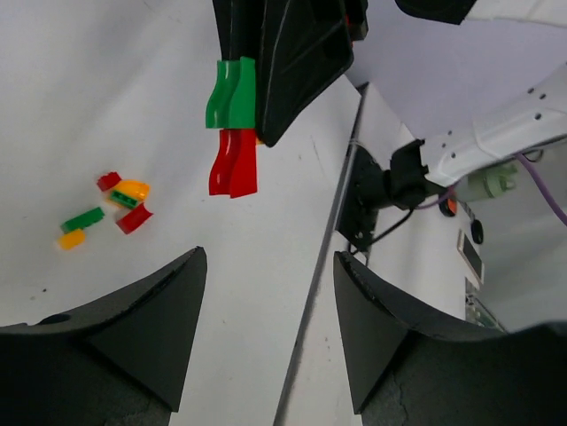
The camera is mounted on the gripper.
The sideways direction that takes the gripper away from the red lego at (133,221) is right.
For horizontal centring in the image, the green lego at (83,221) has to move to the right.
